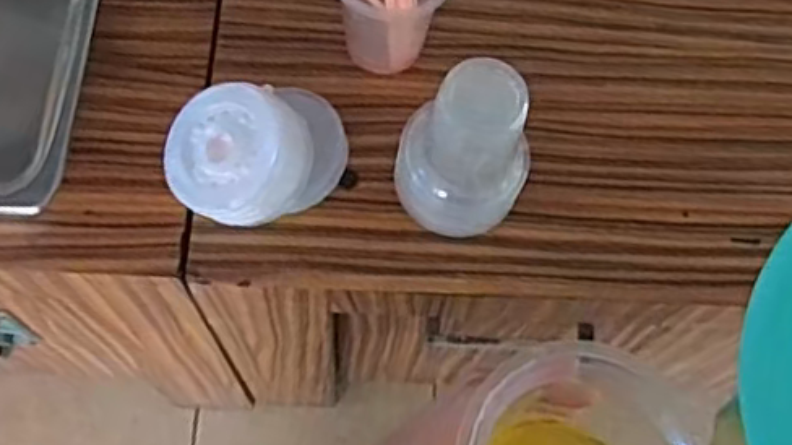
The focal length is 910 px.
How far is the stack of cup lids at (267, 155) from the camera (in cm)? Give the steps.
Edge pixels: (163, 155), (349, 155)
True span ~ 12.9 cm
Span in pixels = 349 - 163 = 186 px
Distance = focal length * true span / span in pixels = 910 * 12.9 / 186 = 63.1 cm
